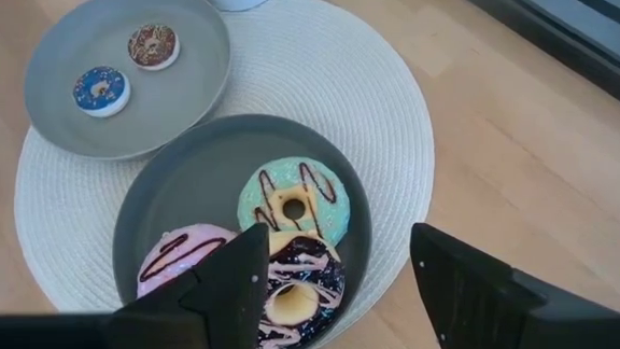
distance from fingertips to the dark plate near (181, 199): 21.8cm
